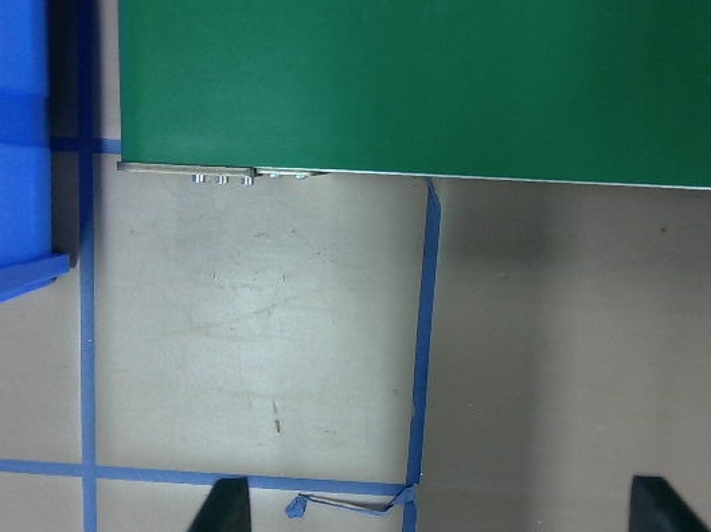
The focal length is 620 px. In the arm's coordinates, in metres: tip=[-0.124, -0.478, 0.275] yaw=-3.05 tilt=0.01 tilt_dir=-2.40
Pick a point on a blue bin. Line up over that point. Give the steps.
Blue bin: at (10, 262)
Going straight down, the gripper lands at: (415, 303)
Gap right in the image ≈ -0.249 m
Gap up in the image ≈ 0.042 m
Image right, in the arm's axes = (cos(yaw), sin(yaw)) = (cos(-3.05), sin(-3.05)) = (-0.996, -0.091)
Image up, in the arm's axes = (-sin(yaw), cos(yaw)) = (0.091, -0.996)
Move = gap right · image right + gap up · image up = -0.249 · (-0.996, -0.091) + 0.042 · (0.091, -0.996) = (0.252, -0.019) m
Target = tip + move = (-0.124, -0.478) + (0.252, -0.019) = (0.128, -0.497) m
Distance to move = √(0.252² + (-0.019)²) = 0.253 m
Lined up already (within 0.02 m)? 0.253 ≥ 0.02, so no
